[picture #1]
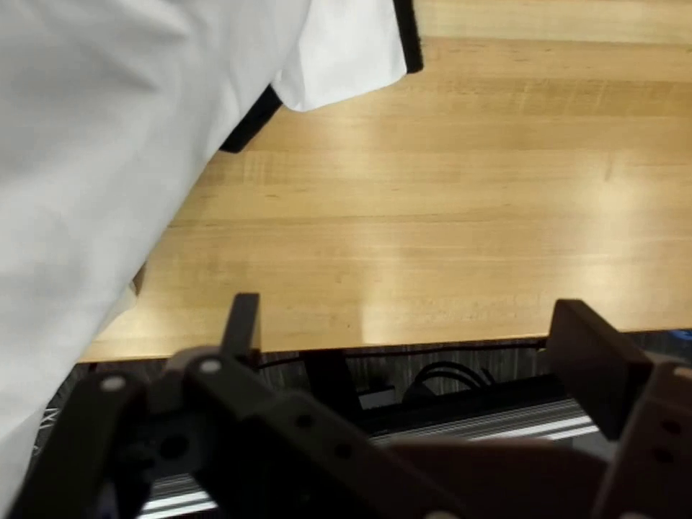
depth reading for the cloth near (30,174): 24 cm
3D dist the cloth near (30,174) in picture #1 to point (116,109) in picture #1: 5 cm
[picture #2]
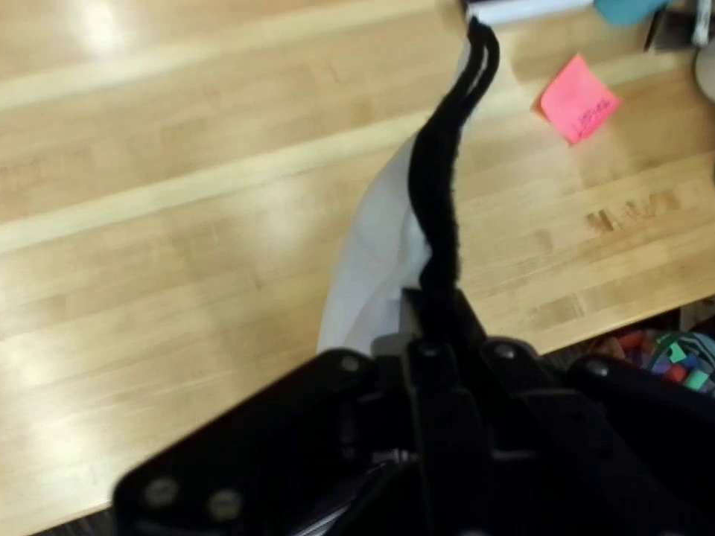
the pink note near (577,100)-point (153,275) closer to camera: point (153,275)
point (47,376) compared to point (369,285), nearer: point (369,285)
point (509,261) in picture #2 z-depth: 61 cm
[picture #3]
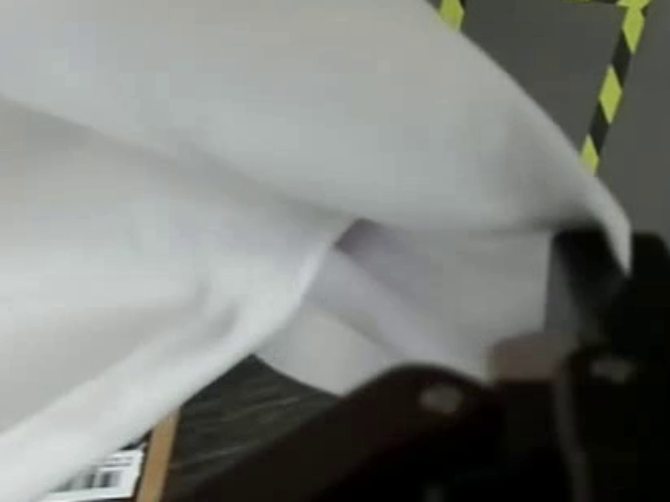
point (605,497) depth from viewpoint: 10 cm
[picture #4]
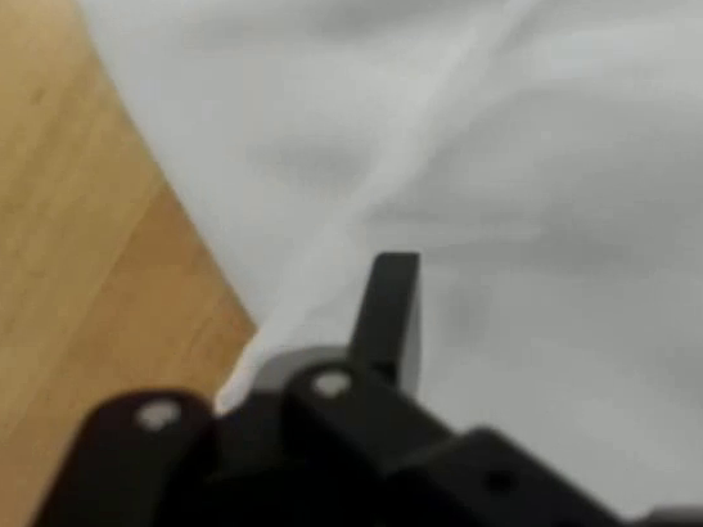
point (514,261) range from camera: 18 cm
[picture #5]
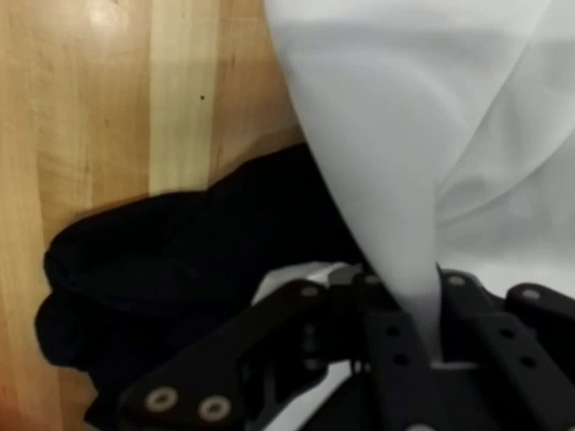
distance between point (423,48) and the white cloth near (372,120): 4 cm
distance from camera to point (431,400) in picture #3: 12 cm
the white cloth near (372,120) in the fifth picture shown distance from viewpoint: 15 cm
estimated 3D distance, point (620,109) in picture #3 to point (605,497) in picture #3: 209 cm
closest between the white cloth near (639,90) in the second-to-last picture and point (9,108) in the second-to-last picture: the white cloth near (639,90) in the second-to-last picture
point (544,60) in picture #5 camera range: 16 cm
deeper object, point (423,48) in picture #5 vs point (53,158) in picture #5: point (53,158) in picture #5
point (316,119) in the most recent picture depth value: 16 cm
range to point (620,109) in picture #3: 211 cm
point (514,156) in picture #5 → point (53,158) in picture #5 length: 20 cm
